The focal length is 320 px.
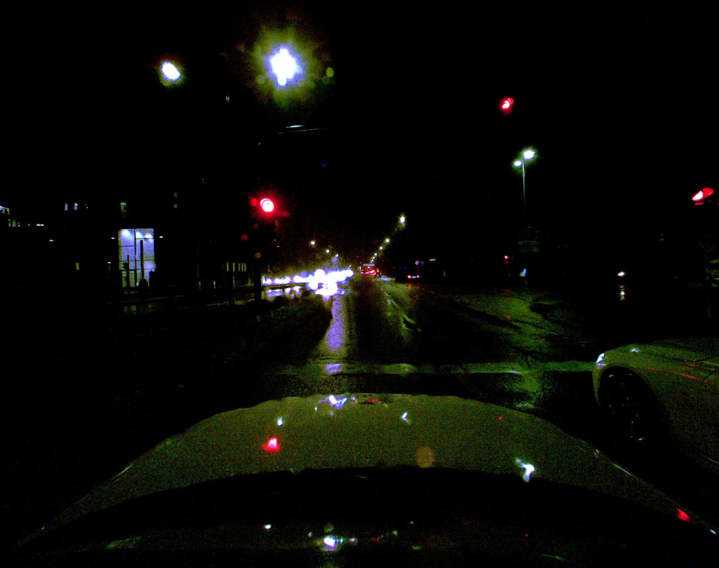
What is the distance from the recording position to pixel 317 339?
25.0 feet

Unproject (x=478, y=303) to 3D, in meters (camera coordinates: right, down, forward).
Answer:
(5.43, 0.86, 14.63)

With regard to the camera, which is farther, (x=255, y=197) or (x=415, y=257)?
(x=415, y=257)

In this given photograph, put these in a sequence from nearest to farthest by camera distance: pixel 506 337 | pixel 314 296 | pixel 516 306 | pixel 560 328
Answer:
1. pixel 506 337
2. pixel 560 328
3. pixel 516 306
4. pixel 314 296

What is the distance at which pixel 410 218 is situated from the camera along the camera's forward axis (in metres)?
57.8

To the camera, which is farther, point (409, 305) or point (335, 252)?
point (335, 252)

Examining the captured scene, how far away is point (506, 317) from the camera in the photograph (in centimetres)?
1031

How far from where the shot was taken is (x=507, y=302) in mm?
14503

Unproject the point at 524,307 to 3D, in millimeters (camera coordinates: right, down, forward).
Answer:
(6612, 904, 12844)

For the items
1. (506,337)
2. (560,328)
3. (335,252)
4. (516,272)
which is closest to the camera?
(506,337)

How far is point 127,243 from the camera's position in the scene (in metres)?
28.0

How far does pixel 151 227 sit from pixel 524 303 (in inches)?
1805

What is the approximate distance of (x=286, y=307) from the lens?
36.7 feet

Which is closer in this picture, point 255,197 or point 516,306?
point 255,197

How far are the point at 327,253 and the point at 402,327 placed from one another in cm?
3408

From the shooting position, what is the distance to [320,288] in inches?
661

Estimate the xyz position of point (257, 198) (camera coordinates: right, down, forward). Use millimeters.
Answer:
(-2778, -2307, 8794)

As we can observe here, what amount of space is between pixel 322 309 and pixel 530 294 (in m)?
12.3

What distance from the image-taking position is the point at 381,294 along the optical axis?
68.5 feet

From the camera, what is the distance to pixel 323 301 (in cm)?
1512

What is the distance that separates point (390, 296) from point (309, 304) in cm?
676

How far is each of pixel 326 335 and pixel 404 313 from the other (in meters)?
4.65

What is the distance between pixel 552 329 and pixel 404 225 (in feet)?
169
